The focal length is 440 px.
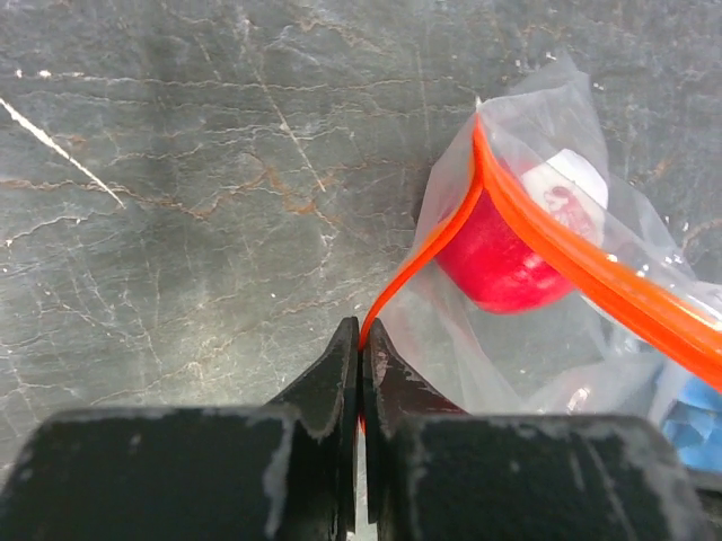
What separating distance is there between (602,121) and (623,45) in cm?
5.9

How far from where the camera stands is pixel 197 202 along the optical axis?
18.6 centimetres

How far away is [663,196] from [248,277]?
0.406m

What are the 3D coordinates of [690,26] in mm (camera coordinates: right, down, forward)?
(283, -214, 382)

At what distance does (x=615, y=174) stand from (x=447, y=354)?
0.216m

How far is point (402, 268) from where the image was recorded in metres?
0.247

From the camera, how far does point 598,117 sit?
33.4 centimetres

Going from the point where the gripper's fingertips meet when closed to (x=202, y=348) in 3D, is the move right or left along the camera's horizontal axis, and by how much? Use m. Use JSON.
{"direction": "left", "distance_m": 0.073}

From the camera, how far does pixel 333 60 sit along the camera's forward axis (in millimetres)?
207

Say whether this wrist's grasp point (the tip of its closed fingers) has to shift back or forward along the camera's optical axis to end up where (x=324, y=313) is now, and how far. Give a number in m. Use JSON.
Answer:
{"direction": "forward", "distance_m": 0.083}

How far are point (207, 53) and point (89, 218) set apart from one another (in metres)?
0.080

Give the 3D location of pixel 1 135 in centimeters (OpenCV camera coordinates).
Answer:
(-12.4, -4.5, 14.8)

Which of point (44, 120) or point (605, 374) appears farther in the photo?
point (605, 374)

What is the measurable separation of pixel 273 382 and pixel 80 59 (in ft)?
0.520

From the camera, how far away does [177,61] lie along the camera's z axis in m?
0.172

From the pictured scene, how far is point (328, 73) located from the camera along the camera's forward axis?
0.207m

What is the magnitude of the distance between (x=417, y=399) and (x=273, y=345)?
14.9 centimetres

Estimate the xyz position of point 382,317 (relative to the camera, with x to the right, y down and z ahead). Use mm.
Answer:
(9, 27, 255)

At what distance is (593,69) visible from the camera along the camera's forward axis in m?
0.318

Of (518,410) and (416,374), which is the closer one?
(416,374)

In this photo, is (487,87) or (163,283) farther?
(487,87)

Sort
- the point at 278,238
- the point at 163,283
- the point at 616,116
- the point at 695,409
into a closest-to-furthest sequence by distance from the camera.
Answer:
the point at 163,283, the point at 278,238, the point at 616,116, the point at 695,409

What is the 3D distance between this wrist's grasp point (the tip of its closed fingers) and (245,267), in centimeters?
7.9

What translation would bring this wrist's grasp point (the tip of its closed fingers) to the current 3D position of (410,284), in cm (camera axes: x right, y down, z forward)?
(2.7, -1.0, 11.3)

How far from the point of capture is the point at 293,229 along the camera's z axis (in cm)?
21.3

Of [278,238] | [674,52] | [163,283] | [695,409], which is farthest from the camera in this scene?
[695,409]

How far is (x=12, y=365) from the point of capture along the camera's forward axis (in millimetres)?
162
